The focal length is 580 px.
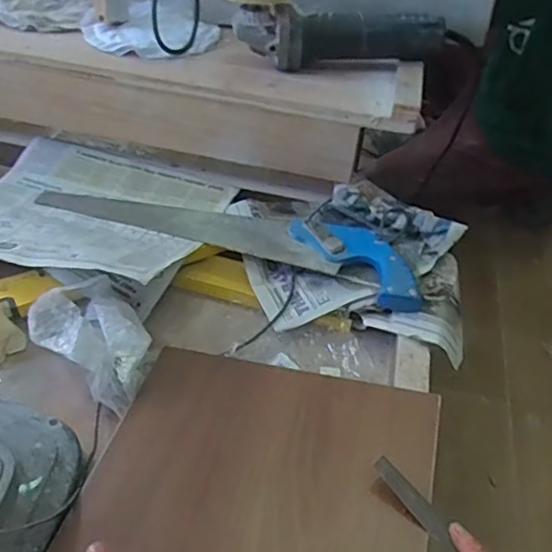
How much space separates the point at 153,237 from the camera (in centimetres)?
70.9

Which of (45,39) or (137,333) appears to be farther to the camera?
(45,39)

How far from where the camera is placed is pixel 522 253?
137.6cm

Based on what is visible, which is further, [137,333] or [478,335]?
[478,335]

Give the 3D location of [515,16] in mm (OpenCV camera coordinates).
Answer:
(439, -475, 1070)

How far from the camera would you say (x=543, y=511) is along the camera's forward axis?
0.931m

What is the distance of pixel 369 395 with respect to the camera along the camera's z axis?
55.1 cm

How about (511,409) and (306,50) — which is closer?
(306,50)

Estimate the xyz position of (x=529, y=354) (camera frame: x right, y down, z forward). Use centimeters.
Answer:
(50.3, 15.6, 116.4)

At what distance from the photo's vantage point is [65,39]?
0.760 meters

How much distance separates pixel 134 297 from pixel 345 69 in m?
0.409

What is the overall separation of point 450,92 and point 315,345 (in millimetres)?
1054

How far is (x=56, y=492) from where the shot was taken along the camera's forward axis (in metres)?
0.486

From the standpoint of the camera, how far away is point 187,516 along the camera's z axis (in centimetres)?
46.7

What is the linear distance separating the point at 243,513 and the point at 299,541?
0.049m

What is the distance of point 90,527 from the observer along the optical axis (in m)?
0.459

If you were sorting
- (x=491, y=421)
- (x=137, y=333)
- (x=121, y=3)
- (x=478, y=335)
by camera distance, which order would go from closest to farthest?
1. (x=137, y=333)
2. (x=121, y=3)
3. (x=491, y=421)
4. (x=478, y=335)

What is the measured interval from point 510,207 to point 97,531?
1.261m

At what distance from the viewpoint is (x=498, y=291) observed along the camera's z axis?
4.190 feet

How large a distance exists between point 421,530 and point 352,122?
45.6 centimetres

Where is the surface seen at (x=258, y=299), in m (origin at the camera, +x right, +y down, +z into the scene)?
(-0.020, 0.027, 0.685)

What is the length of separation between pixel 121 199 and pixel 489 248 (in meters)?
0.910

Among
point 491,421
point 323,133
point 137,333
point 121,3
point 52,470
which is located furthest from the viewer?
point 491,421
